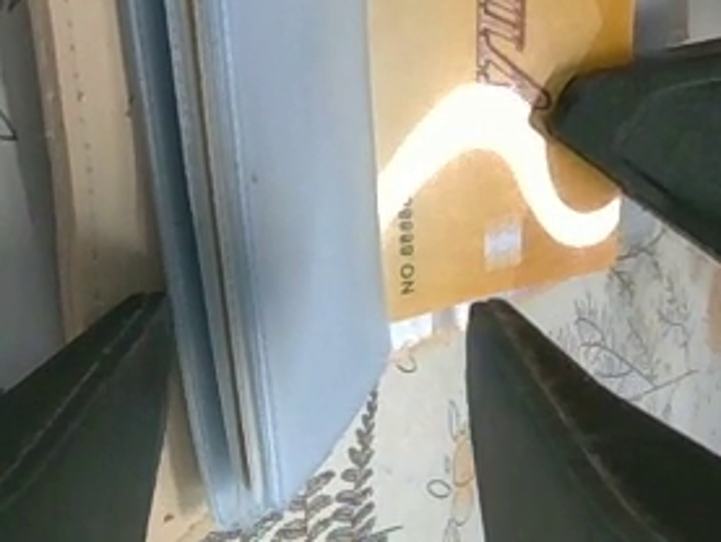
Next: the surface at <121, 366> or the surface at <269, 342>, which is closer to the camera? -> the surface at <121, 366>
What's the camera's distance to the surface at <342, 384>? I need it in cm. Round it. -> about 18 centimetres
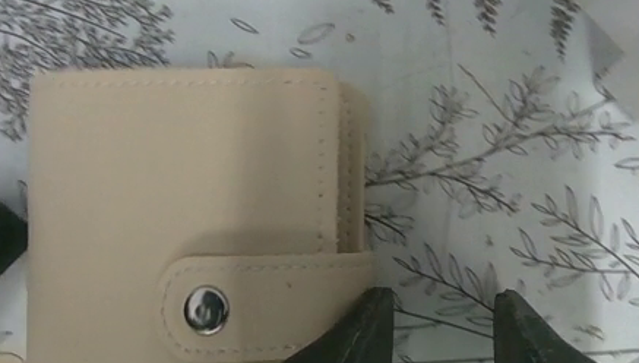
What's the camera's distance to the surface at <164, 21>? I need it in cm. Round it. -> about 17 centimetres
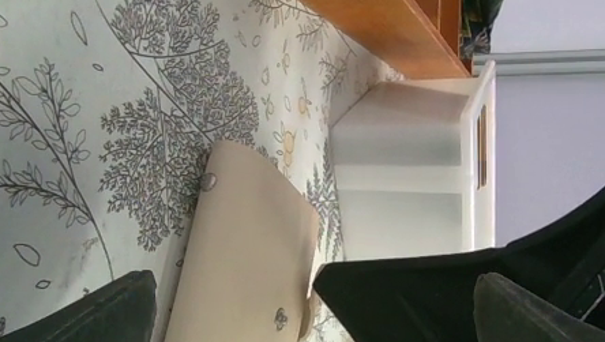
What's the camera's distance to the surface at <53, 195>? I need it in cm. Round it. -> about 15 centimetres
